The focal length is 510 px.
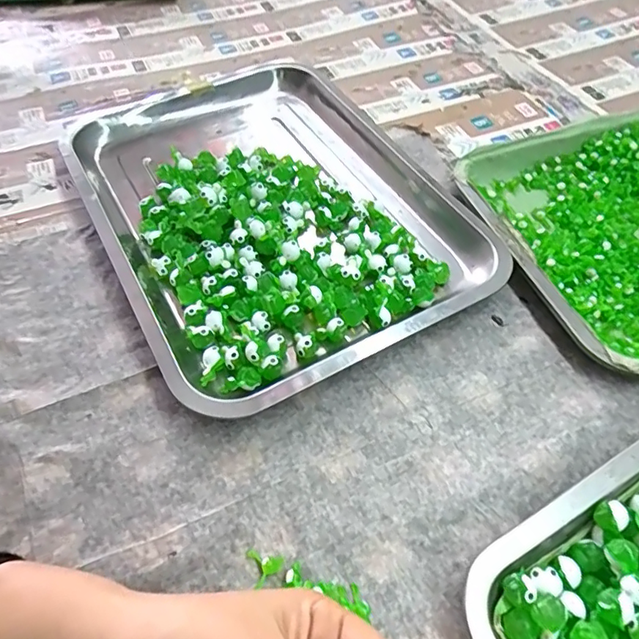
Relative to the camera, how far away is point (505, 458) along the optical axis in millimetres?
307

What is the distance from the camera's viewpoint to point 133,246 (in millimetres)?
413

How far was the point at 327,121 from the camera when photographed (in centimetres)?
50.8

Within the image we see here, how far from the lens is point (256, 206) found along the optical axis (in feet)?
1.378

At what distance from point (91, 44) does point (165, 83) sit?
0.141 meters

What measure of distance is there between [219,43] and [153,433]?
1.642ft

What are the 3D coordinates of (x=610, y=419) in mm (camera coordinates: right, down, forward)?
(184, 63, 323)

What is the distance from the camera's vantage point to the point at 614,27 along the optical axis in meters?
0.637

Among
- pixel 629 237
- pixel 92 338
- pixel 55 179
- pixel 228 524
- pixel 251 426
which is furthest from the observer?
pixel 55 179

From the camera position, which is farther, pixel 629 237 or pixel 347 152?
pixel 347 152

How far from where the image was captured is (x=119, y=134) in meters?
0.478

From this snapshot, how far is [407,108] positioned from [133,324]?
1.180 ft

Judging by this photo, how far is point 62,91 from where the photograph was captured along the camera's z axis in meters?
0.544

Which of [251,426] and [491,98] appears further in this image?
[491,98]

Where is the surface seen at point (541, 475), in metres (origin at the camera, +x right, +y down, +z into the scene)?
(0.130, 0.091, 0.301)

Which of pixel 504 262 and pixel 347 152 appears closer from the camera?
pixel 504 262

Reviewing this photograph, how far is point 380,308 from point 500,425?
107mm

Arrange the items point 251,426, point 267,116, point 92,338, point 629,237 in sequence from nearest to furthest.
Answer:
point 251,426
point 92,338
point 629,237
point 267,116

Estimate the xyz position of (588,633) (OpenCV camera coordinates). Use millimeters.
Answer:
(123, 144, 235)

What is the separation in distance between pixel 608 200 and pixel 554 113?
0.159 meters

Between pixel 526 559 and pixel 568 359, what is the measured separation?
147 millimetres

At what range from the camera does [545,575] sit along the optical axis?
25.3 centimetres

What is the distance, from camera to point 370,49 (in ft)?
1.983
